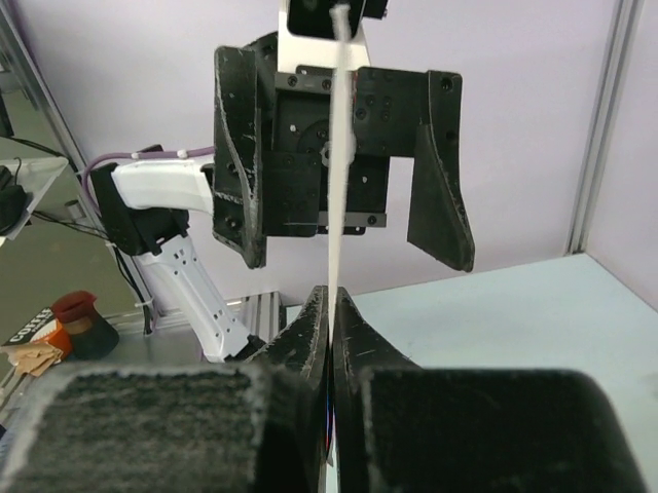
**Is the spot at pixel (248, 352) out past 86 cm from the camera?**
No

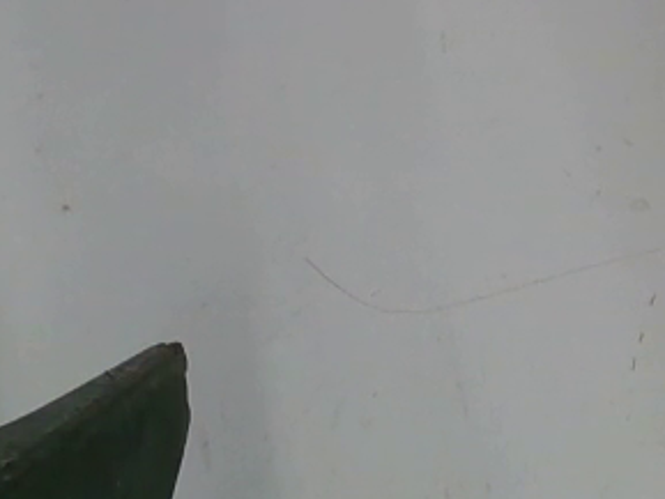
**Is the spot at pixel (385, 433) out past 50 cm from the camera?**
No

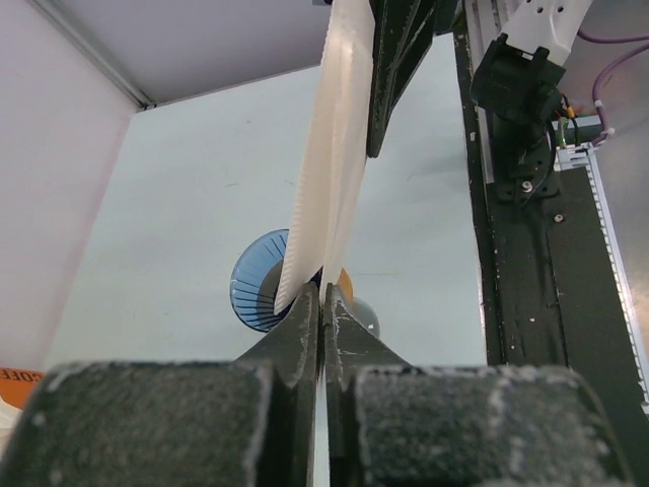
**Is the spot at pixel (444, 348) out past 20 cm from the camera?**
Yes

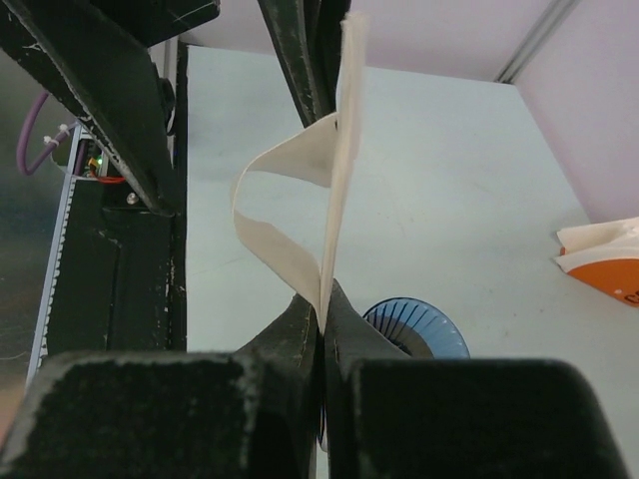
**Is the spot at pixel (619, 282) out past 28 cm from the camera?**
Yes

